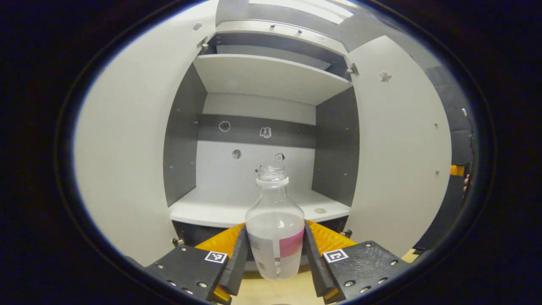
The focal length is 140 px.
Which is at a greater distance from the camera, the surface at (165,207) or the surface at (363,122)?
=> the surface at (363,122)
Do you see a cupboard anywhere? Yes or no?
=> yes
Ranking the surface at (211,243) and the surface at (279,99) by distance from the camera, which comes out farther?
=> the surface at (279,99)
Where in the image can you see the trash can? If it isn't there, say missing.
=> missing
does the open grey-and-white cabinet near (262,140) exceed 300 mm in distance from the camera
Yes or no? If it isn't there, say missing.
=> yes
